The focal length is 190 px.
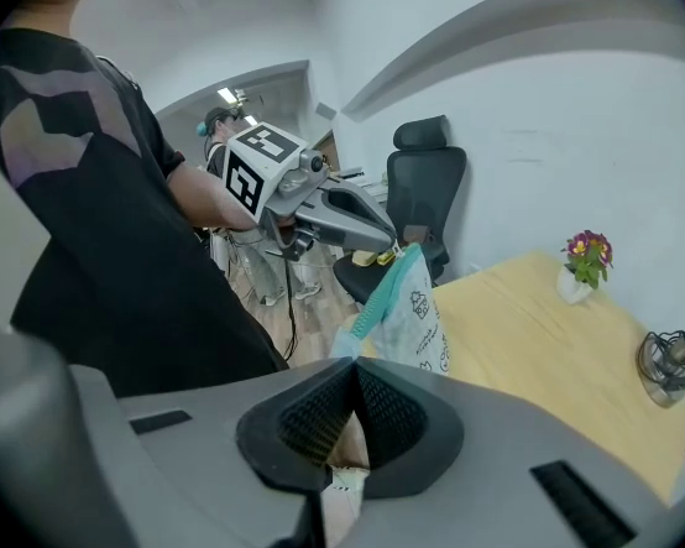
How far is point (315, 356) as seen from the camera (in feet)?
3.560

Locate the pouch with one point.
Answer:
(408, 313)

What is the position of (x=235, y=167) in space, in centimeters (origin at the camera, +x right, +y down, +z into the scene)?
(-10.8, -10.4, 15.7)

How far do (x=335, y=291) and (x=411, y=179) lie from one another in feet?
3.299

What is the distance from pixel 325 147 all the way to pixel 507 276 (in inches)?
151.51

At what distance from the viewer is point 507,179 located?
51.3 centimetres

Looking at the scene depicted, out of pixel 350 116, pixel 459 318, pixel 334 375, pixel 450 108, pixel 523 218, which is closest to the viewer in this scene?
pixel 334 375

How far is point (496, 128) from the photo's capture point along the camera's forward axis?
0.452 meters

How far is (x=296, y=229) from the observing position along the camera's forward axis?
21.4cm

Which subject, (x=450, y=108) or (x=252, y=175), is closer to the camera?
(x=252, y=175)

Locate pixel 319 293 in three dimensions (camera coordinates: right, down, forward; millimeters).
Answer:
(-192, 166, 1556)

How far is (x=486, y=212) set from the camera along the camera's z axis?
2.222 feet

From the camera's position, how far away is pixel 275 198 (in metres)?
0.175

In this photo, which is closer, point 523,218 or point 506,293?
point 506,293

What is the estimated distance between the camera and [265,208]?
0.563 feet

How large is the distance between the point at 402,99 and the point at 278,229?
1.292 metres

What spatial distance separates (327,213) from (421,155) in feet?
3.106

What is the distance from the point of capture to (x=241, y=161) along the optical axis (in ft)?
0.485
